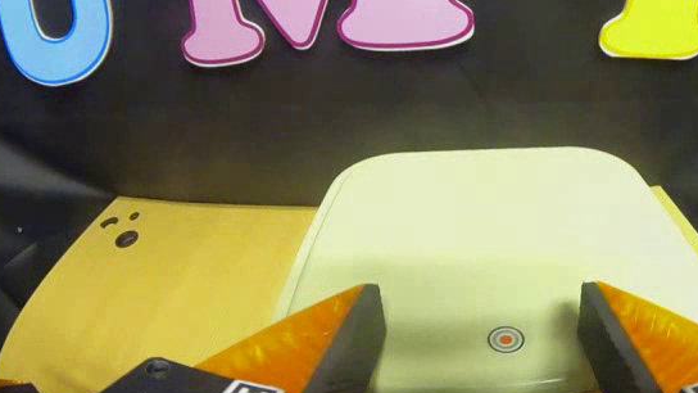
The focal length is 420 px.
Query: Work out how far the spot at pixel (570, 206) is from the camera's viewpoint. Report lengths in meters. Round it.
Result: 0.20m
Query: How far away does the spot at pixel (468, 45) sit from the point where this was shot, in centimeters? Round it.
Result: 40cm
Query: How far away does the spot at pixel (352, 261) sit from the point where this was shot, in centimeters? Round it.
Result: 20cm
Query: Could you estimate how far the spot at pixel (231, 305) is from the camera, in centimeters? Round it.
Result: 58cm
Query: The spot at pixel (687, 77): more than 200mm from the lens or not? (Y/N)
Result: Y
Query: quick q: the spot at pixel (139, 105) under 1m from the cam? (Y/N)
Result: Y
